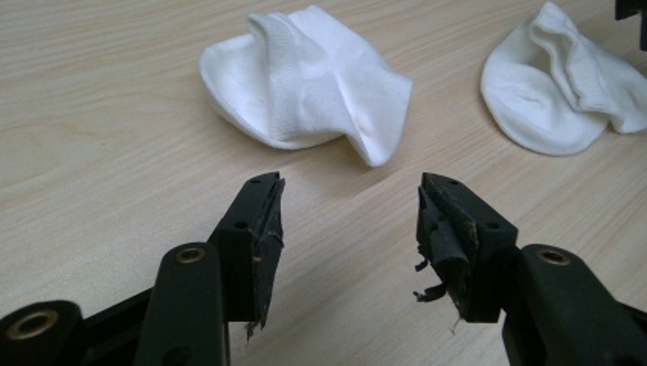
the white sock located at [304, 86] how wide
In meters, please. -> 0.097 m
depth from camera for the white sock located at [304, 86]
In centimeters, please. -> 15.3 cm
